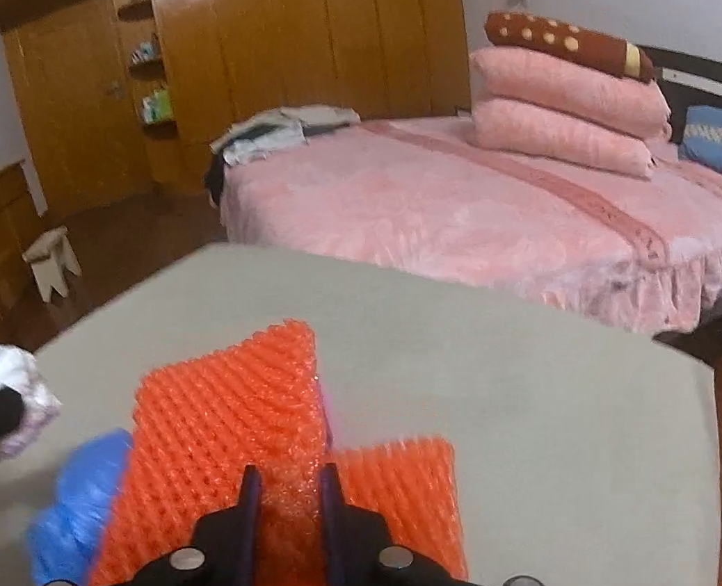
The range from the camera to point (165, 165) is 289.6 centimetres.
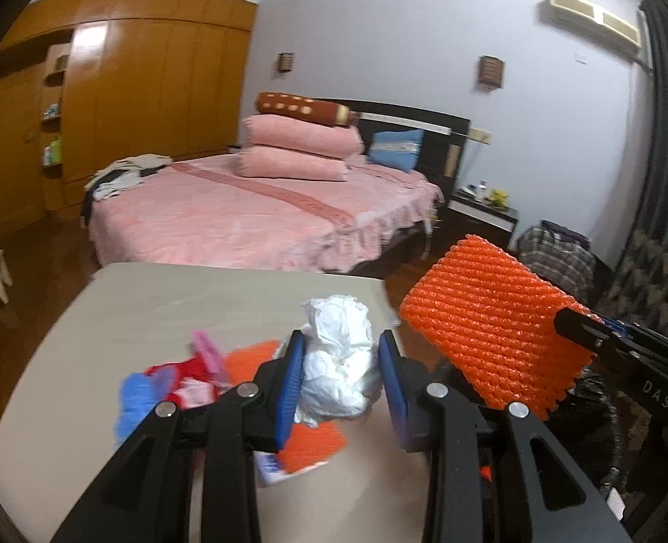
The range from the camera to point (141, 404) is 17.9 centimetres.
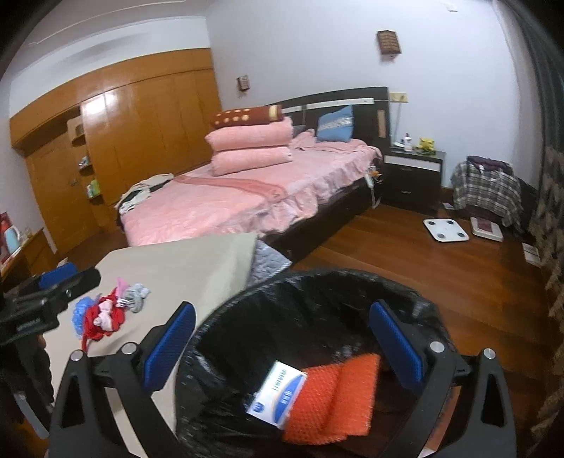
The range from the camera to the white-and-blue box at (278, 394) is 26.9 centimetres.
